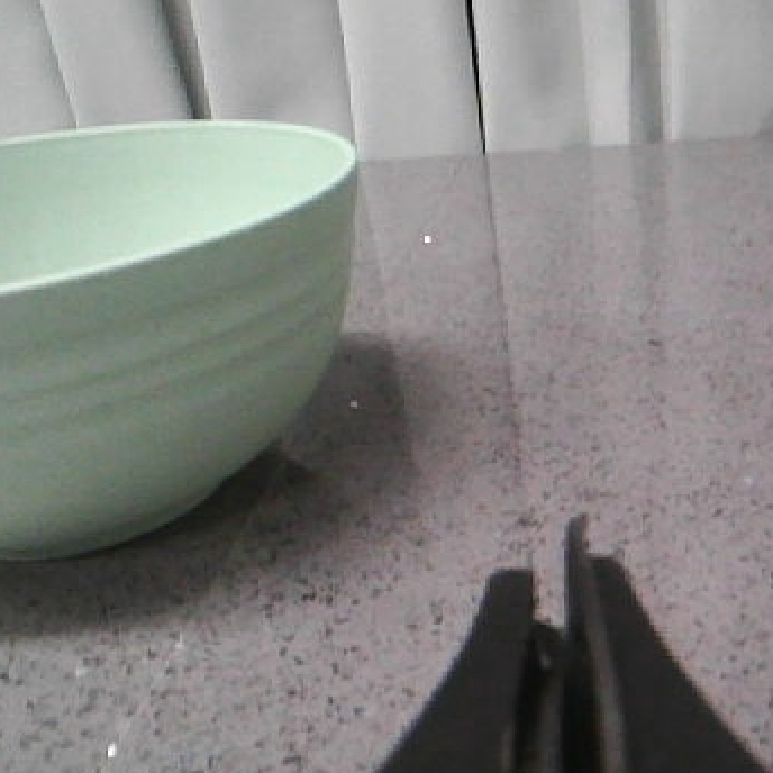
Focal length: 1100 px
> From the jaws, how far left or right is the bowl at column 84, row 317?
left 10.4 cm
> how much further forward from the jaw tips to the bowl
13.2 cm
